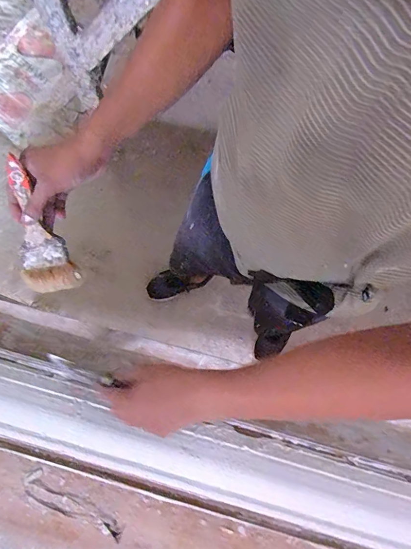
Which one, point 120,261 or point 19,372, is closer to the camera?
point 19,372

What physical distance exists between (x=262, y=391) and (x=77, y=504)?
0.375 metres

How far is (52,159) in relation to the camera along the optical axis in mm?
451

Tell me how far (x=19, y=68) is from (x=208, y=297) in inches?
57.64

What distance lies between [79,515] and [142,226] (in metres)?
1.151

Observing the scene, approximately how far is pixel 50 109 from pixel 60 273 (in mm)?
1565

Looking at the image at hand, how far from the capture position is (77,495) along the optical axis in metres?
0.542

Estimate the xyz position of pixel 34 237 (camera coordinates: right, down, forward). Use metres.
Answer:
(-0.238, -0.051, 0.501)

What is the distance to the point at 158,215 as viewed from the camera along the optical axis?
1565 millimetres

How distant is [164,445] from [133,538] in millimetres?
158

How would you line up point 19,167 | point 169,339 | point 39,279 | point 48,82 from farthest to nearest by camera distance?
point 48,82
point 169,339
point 39,279
point 19,167

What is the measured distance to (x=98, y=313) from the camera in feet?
4.722

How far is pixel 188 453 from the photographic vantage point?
0.513 meters

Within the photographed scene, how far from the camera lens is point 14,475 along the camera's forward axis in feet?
1.801

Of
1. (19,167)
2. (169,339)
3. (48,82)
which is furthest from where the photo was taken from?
(48,82)

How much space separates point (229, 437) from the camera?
1.702ft

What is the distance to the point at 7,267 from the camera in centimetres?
146.3

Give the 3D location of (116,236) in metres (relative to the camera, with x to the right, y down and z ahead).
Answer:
(-0.366, -0.155, 1.486)

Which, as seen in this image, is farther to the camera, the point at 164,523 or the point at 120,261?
the point at 120,261

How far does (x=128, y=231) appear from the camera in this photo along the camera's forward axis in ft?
4.961

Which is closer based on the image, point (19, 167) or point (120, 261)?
point (19, 167)

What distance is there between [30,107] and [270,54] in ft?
6.000

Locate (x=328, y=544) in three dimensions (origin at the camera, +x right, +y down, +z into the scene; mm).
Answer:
(166, 367, 498)
